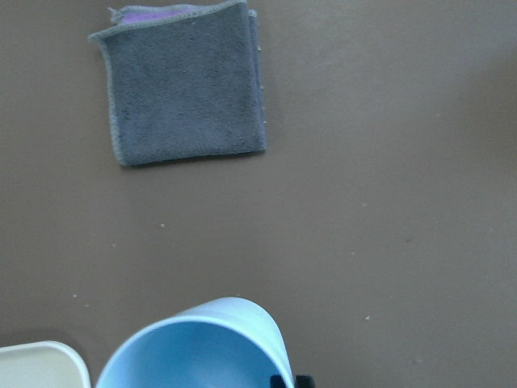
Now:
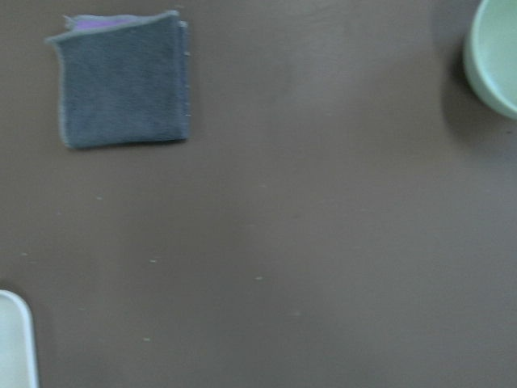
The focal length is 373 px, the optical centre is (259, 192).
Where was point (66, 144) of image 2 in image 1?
[121, 161]
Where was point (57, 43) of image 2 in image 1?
[102, 40]
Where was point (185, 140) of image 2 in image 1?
[264, 152]
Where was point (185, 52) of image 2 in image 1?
[257, 46]
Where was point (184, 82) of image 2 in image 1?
[258, 80]
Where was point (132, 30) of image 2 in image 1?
[193, 21]
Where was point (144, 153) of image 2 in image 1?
[213, 168]
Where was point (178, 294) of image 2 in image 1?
hidden
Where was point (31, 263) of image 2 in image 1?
[83, 307]
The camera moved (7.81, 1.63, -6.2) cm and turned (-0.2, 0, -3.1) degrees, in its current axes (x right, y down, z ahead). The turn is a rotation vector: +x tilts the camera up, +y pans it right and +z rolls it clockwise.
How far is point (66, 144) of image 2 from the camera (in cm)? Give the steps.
In image 1: (121, 161)
Lens distortion: small
Without the rotation = (121, 161) rotated by (0.2, 0, 3.1) degrees = (123, 152)
Disparity in x = 123 - 66 = 57 px
Pixels from centre = 123 - 259 = -136 px
Depth = (focal length × move right - pixels from centre × move ahead) / disparity = (373 × 7.81 - (-136) × (-6.2)) / 57 = (2913.13 - 843.2) / 57 = 2069.93 / 57 = 36.3 cm
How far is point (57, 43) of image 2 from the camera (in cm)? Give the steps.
In image 1: (102, 40)
Lens distortion: small
Without the rotation = (102, 40) rotated by (0.2, 0, 3.1) degrees = (110, 30)
Disparity in x = 110 - 57 = 53 px
Pixels from centre = 110 - 259 = -149 px
Depth = (focal length × move right - pixels from centre × move ahead) / disparity = (373 × 7.81 - (-149) × (-6.2)) / 53 = (2913.13 - 923.8) / 53 = 1989.33 / 53 = 37.5 cm
